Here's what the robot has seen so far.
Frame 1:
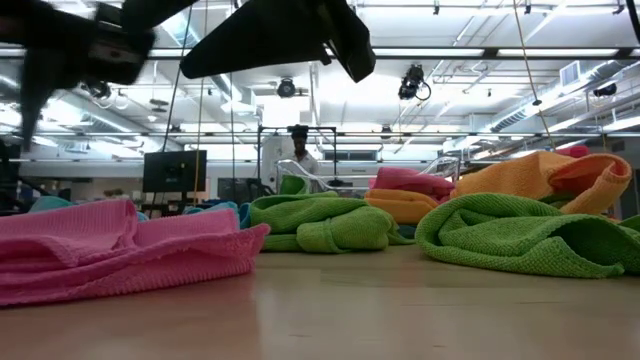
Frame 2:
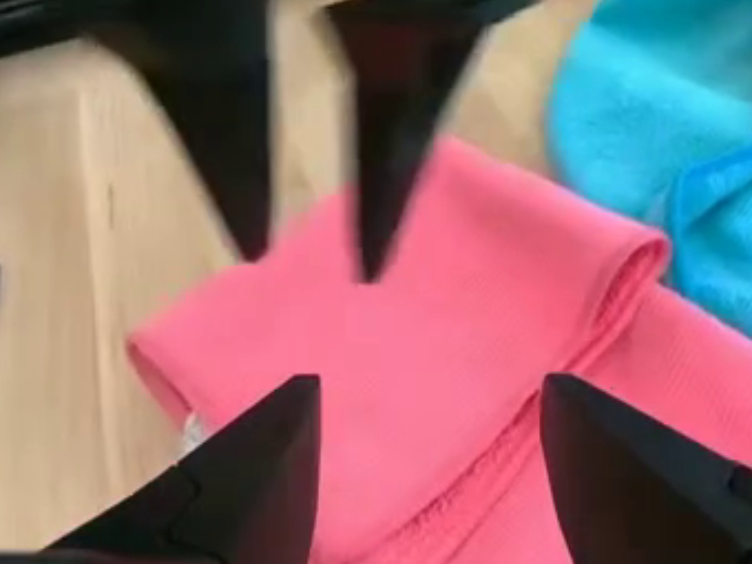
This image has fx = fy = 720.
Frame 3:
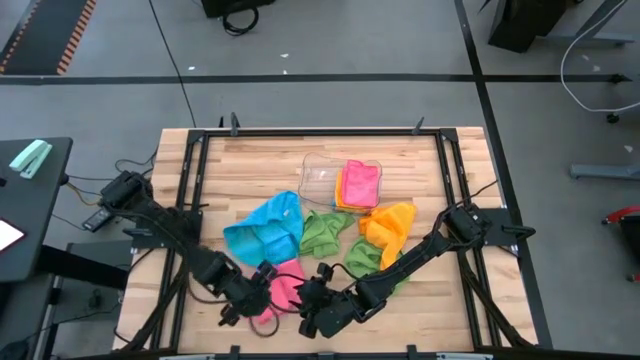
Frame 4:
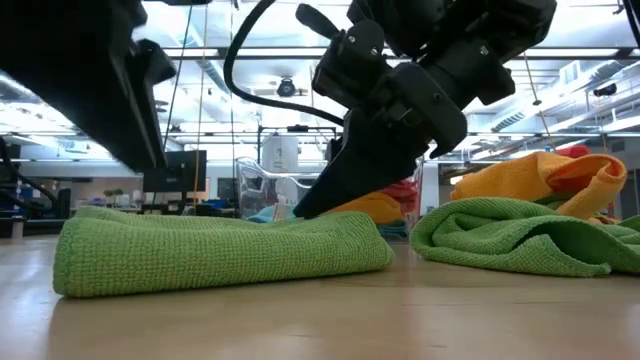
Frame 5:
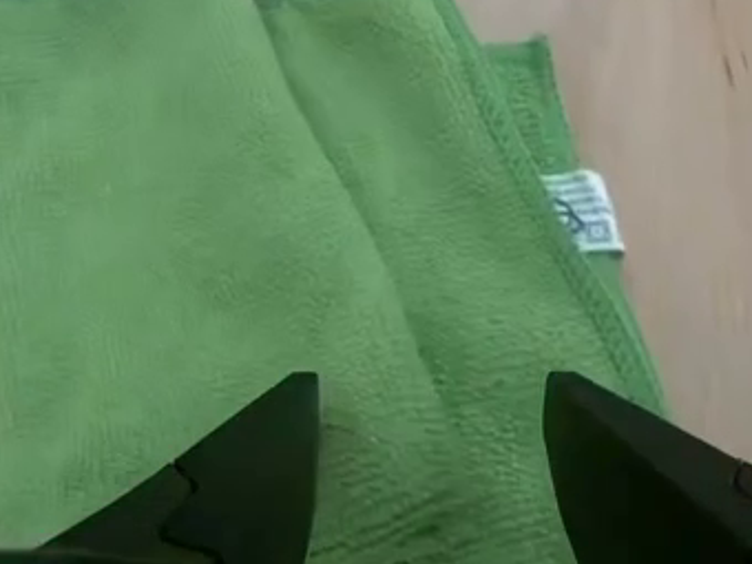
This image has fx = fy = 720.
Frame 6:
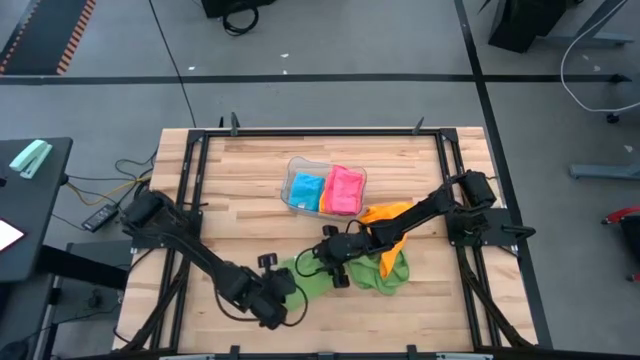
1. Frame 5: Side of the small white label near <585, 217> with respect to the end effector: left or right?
Right
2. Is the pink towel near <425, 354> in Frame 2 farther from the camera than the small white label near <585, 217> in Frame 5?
Yes
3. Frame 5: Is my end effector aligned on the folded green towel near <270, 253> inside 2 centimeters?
No
